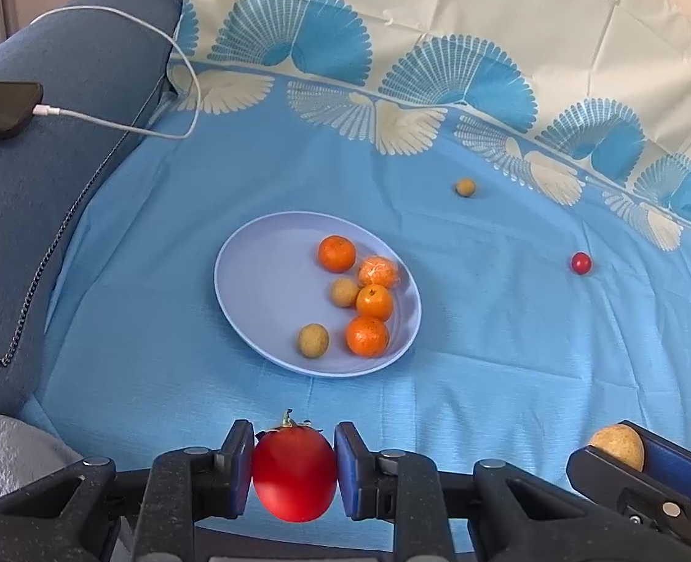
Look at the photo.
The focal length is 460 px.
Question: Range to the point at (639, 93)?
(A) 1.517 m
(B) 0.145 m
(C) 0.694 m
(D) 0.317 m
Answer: C

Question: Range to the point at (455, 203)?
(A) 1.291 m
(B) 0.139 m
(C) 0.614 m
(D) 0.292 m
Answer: C

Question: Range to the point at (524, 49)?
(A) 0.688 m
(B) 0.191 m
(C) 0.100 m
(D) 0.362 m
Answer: A

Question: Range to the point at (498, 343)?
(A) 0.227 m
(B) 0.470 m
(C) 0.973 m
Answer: B

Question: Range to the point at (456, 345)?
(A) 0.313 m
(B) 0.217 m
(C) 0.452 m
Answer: C

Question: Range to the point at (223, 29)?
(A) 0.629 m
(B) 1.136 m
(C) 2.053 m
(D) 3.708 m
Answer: A

